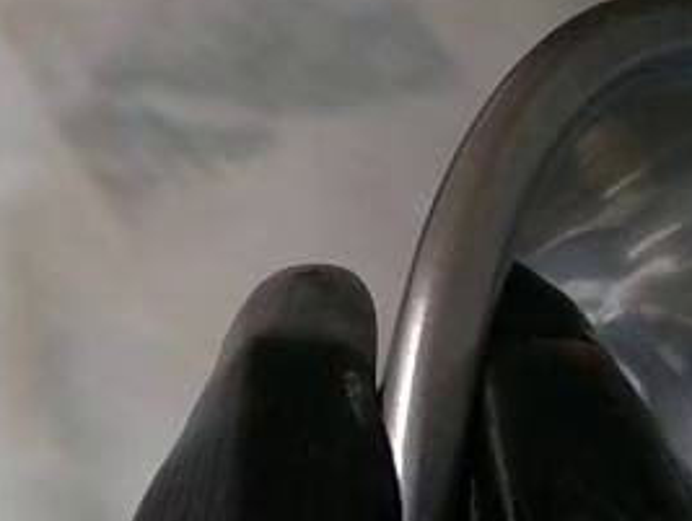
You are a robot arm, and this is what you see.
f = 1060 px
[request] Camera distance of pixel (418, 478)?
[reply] about 7.2 centimeters
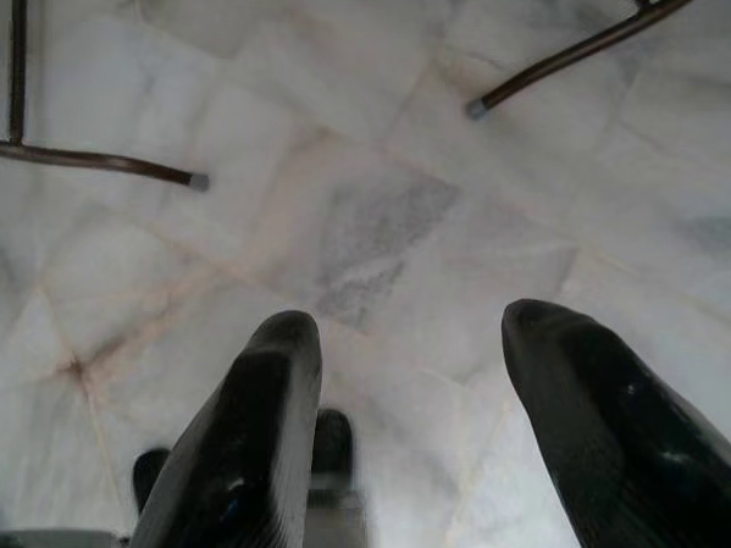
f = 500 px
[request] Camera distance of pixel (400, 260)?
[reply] about 69.6 centimeters
